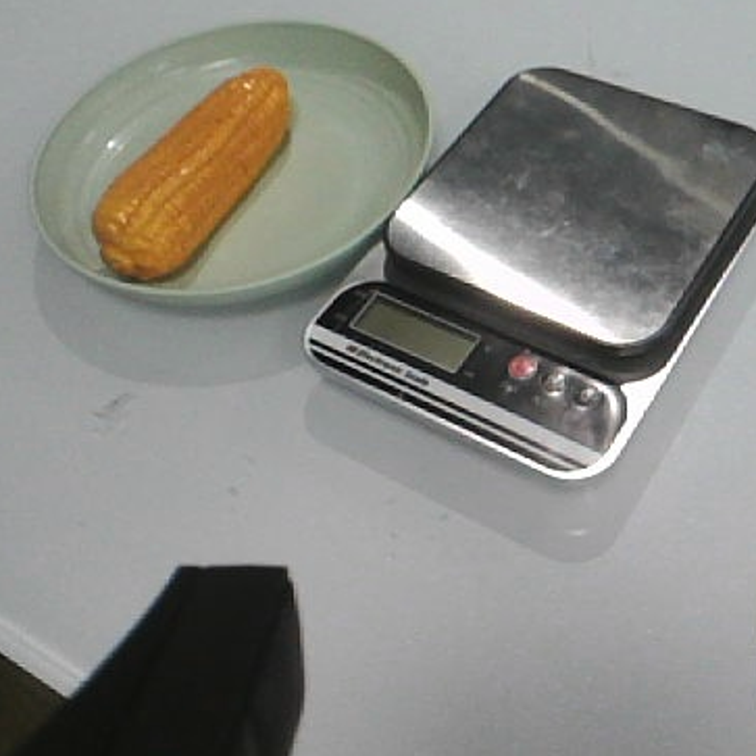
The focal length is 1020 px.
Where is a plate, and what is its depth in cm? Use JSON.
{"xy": [355, 153], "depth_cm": 52.8}
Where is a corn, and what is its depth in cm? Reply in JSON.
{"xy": [178, 190], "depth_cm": 46.9}
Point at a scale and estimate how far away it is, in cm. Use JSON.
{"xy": [536, 292], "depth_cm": 41.8}
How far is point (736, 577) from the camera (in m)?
0.376
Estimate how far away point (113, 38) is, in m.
0.622
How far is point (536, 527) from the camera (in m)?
0.395
